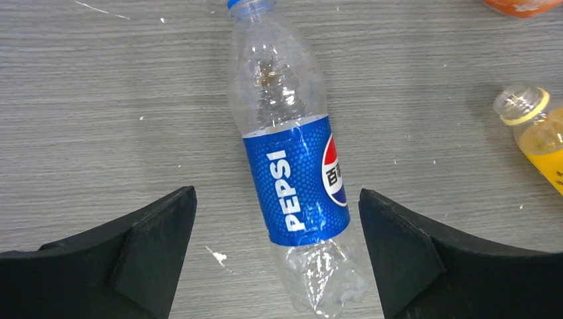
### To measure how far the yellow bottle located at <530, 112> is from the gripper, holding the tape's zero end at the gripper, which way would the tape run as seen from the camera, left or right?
right

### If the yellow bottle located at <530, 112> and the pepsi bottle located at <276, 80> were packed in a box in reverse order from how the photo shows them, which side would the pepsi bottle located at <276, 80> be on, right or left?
right

